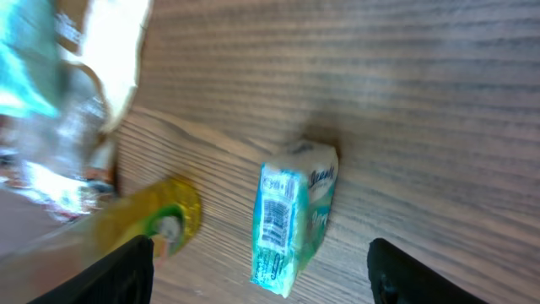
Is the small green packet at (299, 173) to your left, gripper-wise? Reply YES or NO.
NO
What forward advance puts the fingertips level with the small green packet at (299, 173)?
37 mm
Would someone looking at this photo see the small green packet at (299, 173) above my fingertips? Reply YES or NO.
YES
